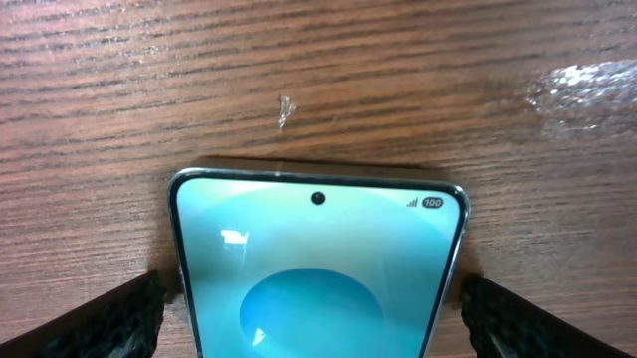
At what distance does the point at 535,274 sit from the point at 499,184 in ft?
0.11

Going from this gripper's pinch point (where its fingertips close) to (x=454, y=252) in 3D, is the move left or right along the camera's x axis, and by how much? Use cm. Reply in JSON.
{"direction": "right", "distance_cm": 3.5}

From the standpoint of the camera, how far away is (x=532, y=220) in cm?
8.6

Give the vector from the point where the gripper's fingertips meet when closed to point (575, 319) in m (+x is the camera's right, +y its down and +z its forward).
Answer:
(0.082, 0.011, 0.006)

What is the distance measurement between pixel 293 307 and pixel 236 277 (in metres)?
0.02

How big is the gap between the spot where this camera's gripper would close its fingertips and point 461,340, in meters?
0.05

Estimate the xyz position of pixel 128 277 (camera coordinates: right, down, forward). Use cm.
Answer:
(-5.6, 2.9, 9.5)

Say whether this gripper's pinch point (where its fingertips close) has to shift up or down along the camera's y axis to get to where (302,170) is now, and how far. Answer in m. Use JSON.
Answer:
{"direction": "up", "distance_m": 0.036}

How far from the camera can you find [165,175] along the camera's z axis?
0.265 feet

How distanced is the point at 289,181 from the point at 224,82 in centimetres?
2.6

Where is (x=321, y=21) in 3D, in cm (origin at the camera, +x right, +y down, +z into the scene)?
(0.1, -3.3, 6.6)

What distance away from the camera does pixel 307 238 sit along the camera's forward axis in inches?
3.17

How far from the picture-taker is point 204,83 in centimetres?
7.1

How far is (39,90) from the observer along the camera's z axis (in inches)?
2.83

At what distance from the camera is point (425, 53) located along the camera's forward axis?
0.07 metres

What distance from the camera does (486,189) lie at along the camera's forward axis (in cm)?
8.2

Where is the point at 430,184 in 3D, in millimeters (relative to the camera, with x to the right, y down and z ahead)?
(26, 1, 76)

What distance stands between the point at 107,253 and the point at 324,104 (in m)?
0.07

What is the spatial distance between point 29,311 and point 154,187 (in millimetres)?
66

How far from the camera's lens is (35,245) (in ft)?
0.30

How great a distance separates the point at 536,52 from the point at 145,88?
86 mm

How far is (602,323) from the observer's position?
4.02 inches
